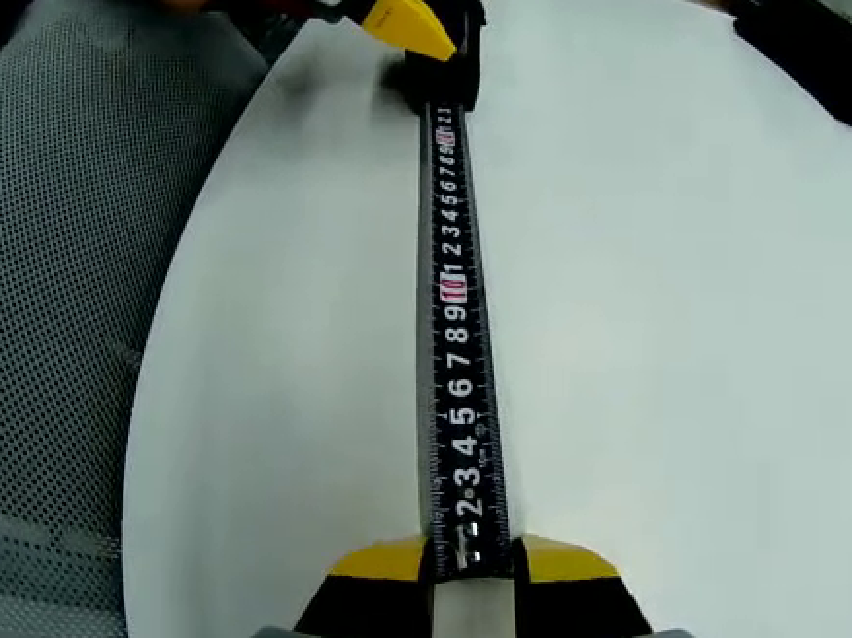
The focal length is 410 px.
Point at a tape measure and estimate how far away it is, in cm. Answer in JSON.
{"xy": [469, 520], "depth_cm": 11.7}
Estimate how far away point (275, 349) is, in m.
0.16
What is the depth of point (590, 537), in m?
0.12
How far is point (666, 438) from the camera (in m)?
0.14
